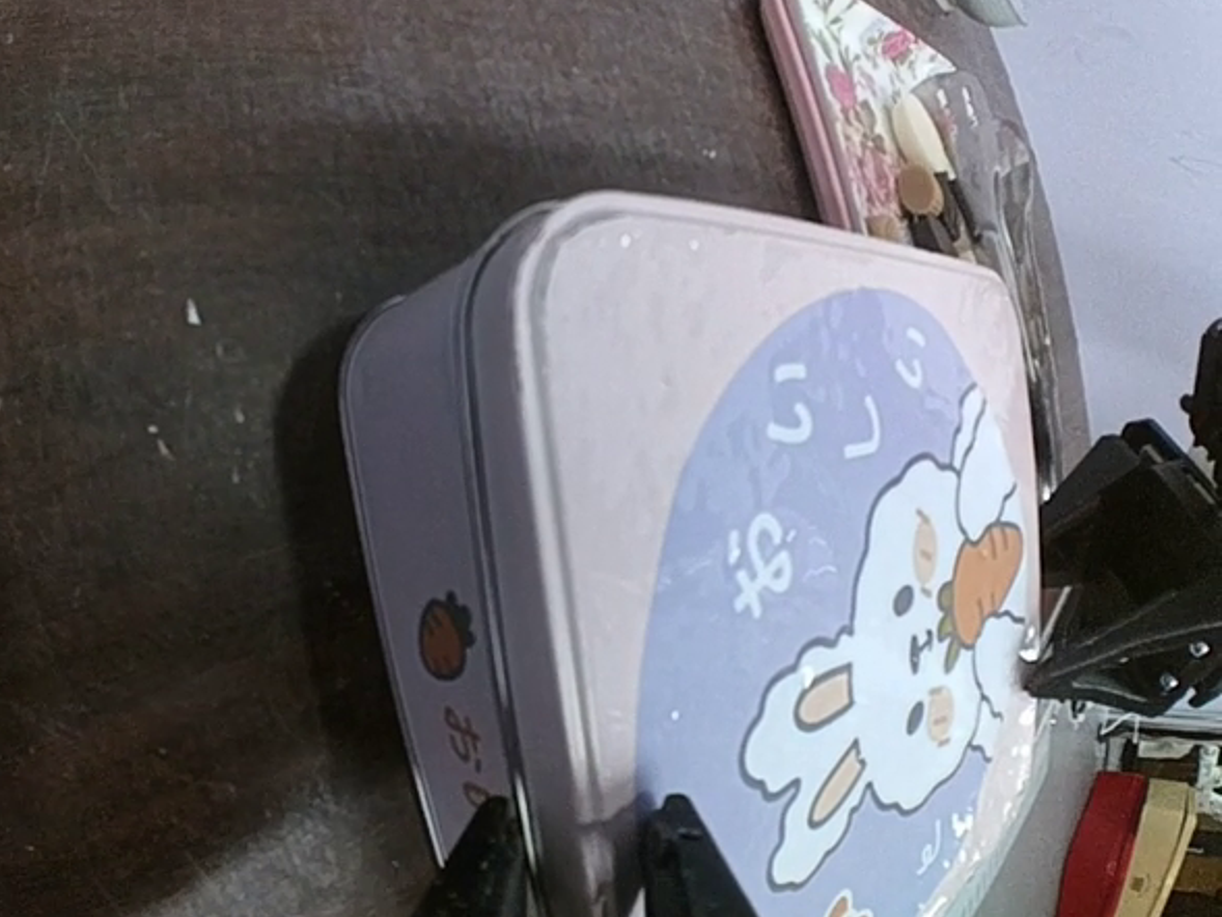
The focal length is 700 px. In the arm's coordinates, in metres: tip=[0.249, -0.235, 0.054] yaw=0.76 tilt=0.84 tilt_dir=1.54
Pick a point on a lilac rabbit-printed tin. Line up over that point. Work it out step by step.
Lilac rabbit-printed tin: at (693, 459)
Going straight down, the gripper lands at: (584, 827)
Error right in the image ≈ 0.013 m
Error up in the image ≈ 0.054 m
Image right, in the arm's axes = (cos(yaw), sin(yaw)) = (cos(0.76), sin(0.76)) = (0.725, 0.689)
Image up, in the arm's axes = (-sin(yaw), cos(yaw)) = (-0.689, 0.725)
Move = error right · image right + error up · image up = 0.013 · (0.725, 0.689) + 0.054 · (-0.689, 0.725) = (-0.028, 0.048) m
New position = tip + move = (0.249, -0.235) + (-0.028, 0.048) = (0.221, -0.187) m
Distance to move = √((-0.028)² + 0.048²) = 0.056 m
Lined up before moving (within 0.02 m)? 0.056 ≥ 0.02, so no
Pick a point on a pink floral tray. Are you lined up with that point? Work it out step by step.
Pink floral tray: at (845, 59)
Going straight down, the gripper lands at: (584, 827)
Error right in the image ≈ 0.178 m
Error up in the image ≈ 0.254 m
Image right, in the arm's axes = (cos(yaw), sin(yaw)) = (cos(0.76), sin(0.76)) = (0.725, 0.689)
Image up, in the arm's axes = (-sin(yaw), cos(yaw)) = (-0.689, 0.725)
Move = error right · image right + error up · image up = 0.178 · (0.725, 0.689) + 0.254 · (-0.689, 0.725) = (-0.046, 0.307) m
New position = tip + move = (0.249, -0.235) + (-0.046, 0.307) = (0.203, 0.072) m
Distance to move = √((-0.046)² + 0.307²) = 0.310 m
Lined up (within 0.02 m)? 0.310 ≥ 0.02, so no
